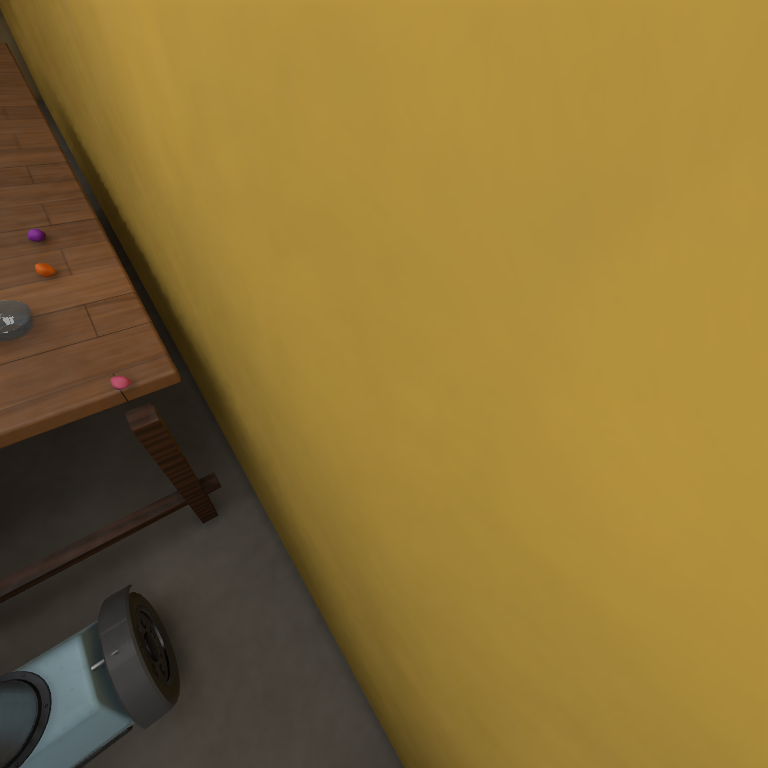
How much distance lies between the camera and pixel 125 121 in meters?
0.568

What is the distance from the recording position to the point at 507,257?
0.123 metres

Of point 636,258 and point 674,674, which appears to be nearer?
point 636,258

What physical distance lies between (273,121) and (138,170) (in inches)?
24.85

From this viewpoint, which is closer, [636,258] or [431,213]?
[636,258]

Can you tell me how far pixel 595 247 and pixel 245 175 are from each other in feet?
0.880

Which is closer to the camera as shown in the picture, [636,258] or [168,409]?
[636,258]

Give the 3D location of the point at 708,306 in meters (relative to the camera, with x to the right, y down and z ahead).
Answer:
(0.077, -0.018, 0.085)

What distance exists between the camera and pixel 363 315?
0.709 feet

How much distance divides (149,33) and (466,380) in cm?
42.4

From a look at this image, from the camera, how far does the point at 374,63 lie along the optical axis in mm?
135

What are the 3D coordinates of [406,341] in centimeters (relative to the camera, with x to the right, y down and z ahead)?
(1.2, -2.3, 19.1)

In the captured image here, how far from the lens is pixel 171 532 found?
4.551 feet

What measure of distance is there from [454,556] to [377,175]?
0.768 ft

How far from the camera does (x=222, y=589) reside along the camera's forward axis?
1.307 meters

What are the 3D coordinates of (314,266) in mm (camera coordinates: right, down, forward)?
(-47, -79, 242)

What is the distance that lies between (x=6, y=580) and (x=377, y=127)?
1523 mm

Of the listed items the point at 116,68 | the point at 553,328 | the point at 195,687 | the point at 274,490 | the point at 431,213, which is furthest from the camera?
the point at 195,687

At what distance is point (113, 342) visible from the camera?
0.876 meters

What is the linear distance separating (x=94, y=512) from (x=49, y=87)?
2079 mm

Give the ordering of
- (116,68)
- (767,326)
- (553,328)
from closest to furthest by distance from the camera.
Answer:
(767,326), (553,328), (116,68)

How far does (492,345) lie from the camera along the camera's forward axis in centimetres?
14.4

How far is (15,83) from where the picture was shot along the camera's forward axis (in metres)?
1.589
